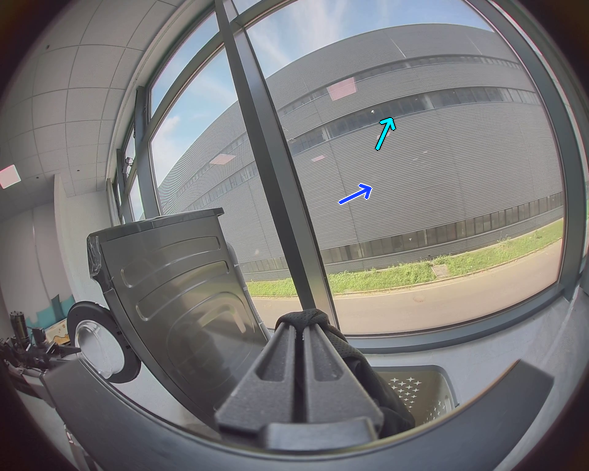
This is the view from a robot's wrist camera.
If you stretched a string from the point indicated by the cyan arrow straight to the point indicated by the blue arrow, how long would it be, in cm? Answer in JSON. {"estimate_cm": 27.1}
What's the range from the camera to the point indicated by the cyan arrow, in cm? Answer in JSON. {"estimate_cm": 43.7}
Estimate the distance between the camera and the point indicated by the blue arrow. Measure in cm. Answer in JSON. {"estimate_cm": 53.8}
